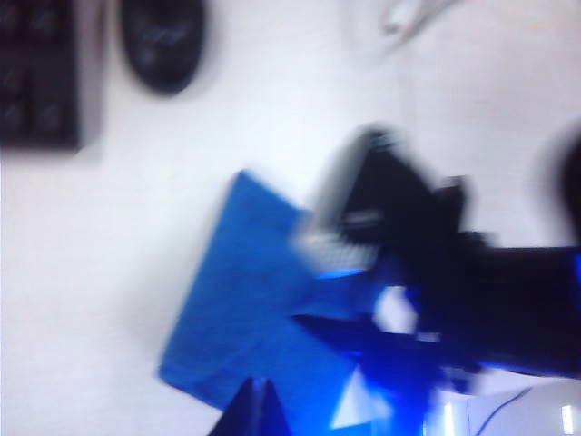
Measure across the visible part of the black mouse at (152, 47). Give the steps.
Real span ≈ 5.2 cm
Endpoints: (125, 47), (202, 47)
Span in pixels = 202 - 125 = 77 px
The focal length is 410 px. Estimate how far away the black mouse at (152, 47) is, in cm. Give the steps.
Depth = focal length × real span / span in pixels = 410 × 5.2 / 77 = 27.7 cm
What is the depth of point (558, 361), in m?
0.17
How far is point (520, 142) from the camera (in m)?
0.46
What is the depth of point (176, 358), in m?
0.26
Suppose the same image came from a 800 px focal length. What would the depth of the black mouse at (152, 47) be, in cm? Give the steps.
Depth = focal length × real span / span in pixels = 800 × 5.2 / 77 = 54.0 cm
